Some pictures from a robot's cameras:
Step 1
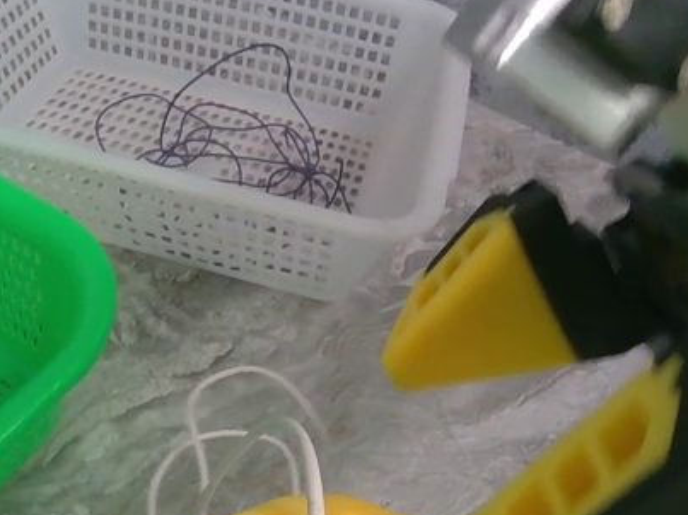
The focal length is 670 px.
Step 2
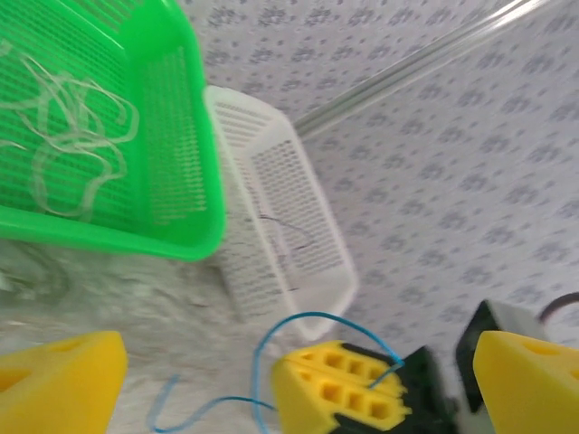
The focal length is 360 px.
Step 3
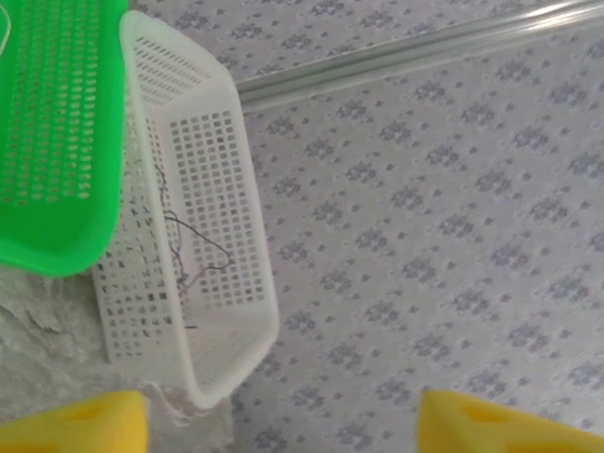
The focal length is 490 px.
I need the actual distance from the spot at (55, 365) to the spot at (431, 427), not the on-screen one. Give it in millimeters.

about 383 mm

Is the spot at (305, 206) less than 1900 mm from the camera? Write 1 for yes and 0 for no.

1

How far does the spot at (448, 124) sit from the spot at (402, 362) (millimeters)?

about 382 mm

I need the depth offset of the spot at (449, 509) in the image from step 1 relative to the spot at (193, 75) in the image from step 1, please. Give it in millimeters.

about -207 mm

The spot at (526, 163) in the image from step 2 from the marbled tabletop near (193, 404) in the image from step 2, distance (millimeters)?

about 699 mm

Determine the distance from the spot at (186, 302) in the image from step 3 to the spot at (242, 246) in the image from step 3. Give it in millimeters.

about 100 mm

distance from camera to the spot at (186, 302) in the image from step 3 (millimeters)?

about 609 mm

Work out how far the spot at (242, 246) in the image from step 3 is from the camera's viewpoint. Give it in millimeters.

about 631 mm

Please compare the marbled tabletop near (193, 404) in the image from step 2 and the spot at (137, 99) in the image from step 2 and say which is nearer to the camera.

the marbled tabletop near (193, 404) in the image from step 2

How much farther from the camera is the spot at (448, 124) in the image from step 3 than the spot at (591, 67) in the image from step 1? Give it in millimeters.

670 mm

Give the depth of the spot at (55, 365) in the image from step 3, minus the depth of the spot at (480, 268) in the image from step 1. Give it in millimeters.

177 mm

